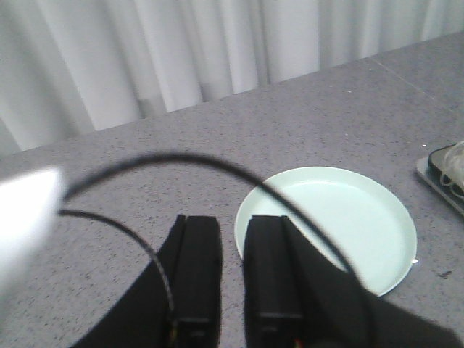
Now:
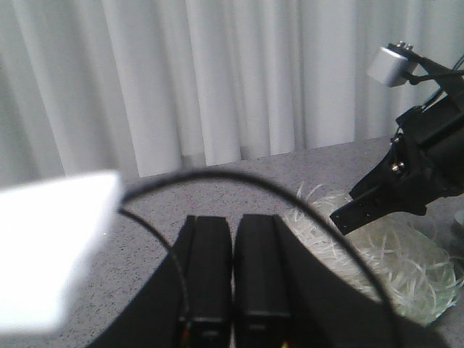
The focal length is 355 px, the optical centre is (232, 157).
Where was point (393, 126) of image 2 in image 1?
[358, 50]
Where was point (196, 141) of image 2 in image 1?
[152, 83]
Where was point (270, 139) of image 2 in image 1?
[232, 76]
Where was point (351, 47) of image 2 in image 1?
out of view
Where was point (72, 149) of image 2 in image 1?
[13, 107]
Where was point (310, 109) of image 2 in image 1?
[273, 38]
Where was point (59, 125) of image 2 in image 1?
out of view
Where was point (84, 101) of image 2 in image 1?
[14, 50]
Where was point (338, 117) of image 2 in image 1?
[303, 47]
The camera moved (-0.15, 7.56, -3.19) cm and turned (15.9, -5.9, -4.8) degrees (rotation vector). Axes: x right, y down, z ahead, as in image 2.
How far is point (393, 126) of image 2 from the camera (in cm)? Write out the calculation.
Match in image 1: (358, 50)
Lens distortion: small
Corrected for the turn = (358, 50) rotated by (-15.9, 5.9, 4.8) degrees = (400, 162)
Shift in y = 162 - 126 = 36 px
Pixels from centre = 162 - 157 = 5 px
Depth = (focal length · move down - pixels from centre · move ahead) / shift = (355 · 7.56 - 5 · (-3.19)) / 36 = (2683.8 - (-15.95)) / 36 = 2699.75 / 36 = 75.0 cm
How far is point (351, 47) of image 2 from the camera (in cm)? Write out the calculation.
Match in image 1: out of view, so can't triangulate
Depth ≈ 64.4 cm
